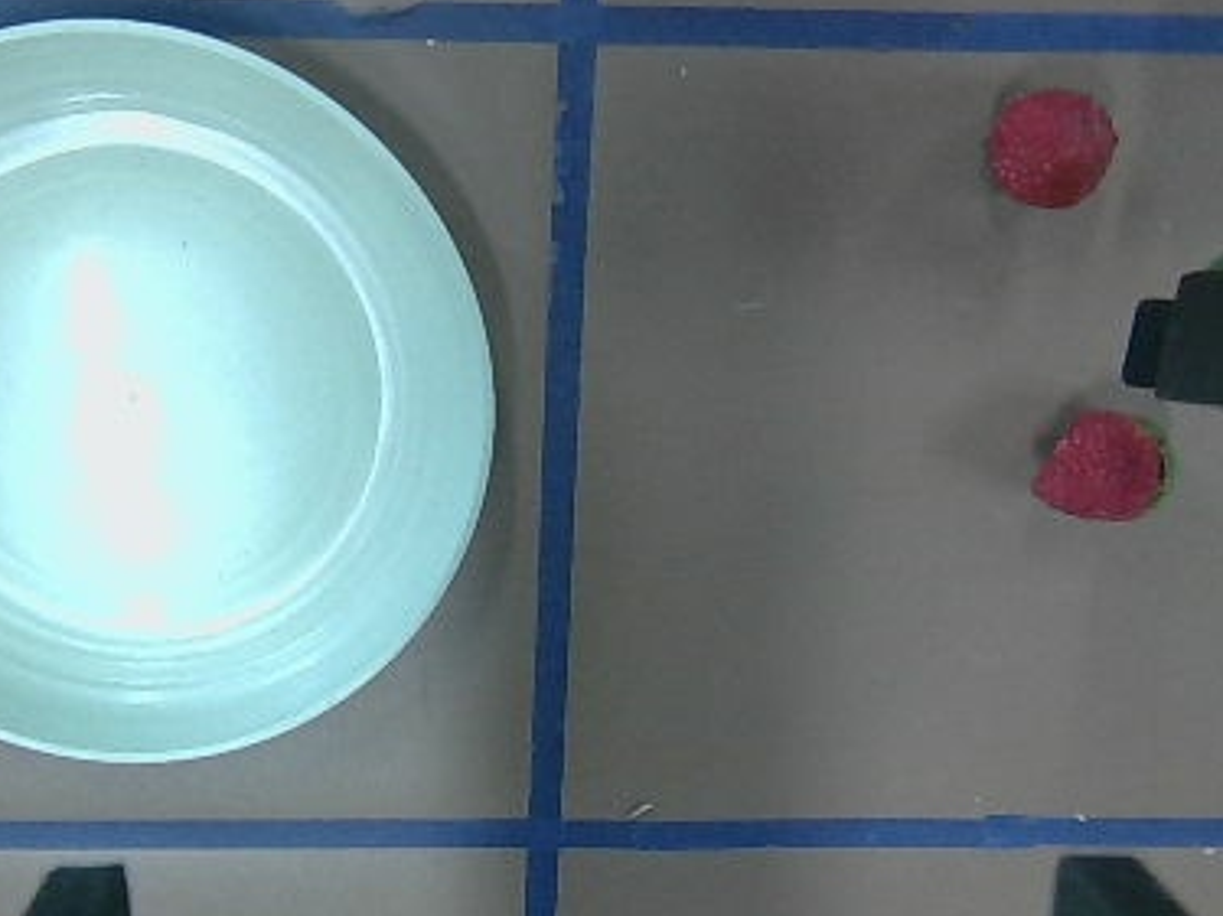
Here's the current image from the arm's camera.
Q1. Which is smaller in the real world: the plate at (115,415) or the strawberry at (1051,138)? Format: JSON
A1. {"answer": "strawberry"}

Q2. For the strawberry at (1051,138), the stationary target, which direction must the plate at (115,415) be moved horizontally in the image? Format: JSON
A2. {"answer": "right"}

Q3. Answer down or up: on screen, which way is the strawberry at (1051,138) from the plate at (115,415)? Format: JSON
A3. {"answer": "up"}

